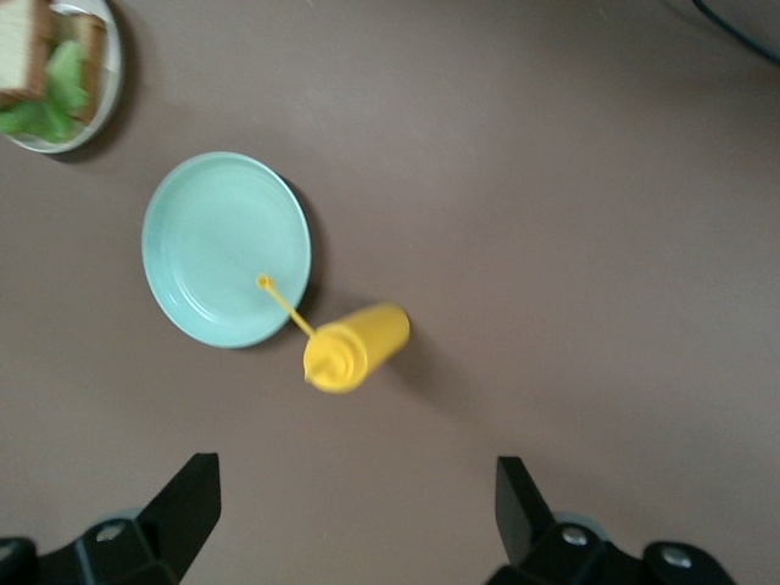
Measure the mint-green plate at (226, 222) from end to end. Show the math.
True size ≈ 19.8 cm
Edge pixels: (226, 152), (226, 346)
Size in pixels = 346 - 152 = 194 px
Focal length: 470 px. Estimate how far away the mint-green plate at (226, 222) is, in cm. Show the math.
Distance from the camera = focal length × true size / size in pixels = 470 × 19.8 / 194 = 48.0 cm
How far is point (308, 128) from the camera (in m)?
0.470
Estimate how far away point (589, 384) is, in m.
0.421
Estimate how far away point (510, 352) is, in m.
0.436
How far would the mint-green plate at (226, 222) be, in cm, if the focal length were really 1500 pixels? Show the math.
Distance from the camera = focal length × true size / size in pixels = 1500 × 19.8 / 194 = 153.1 cm
